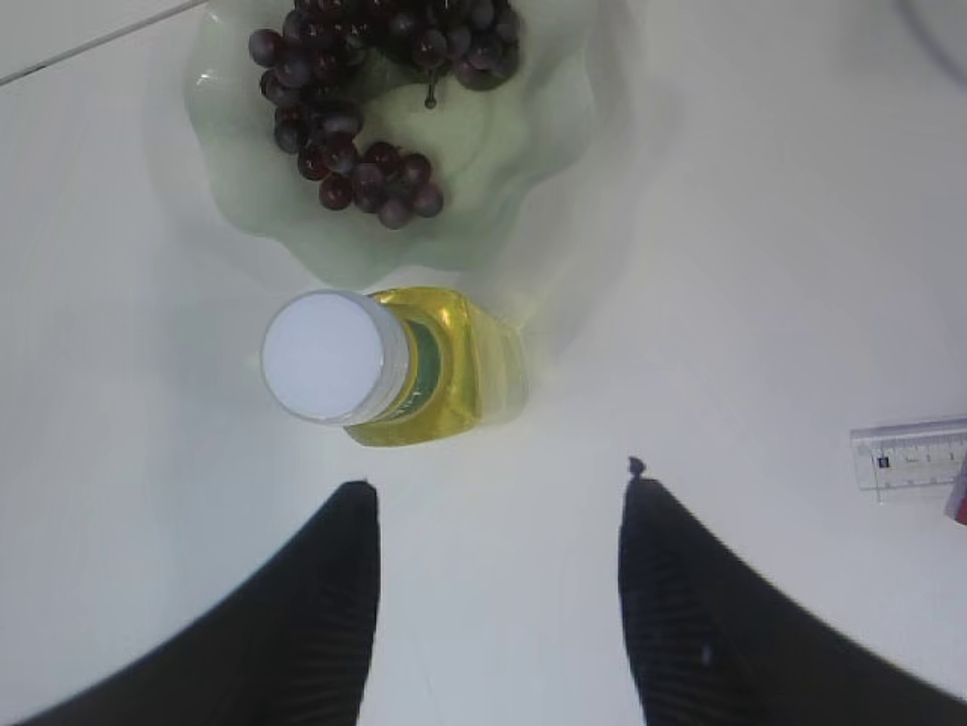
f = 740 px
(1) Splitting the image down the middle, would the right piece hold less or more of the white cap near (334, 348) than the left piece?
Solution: less
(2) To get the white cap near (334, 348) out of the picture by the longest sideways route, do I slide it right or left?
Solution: right
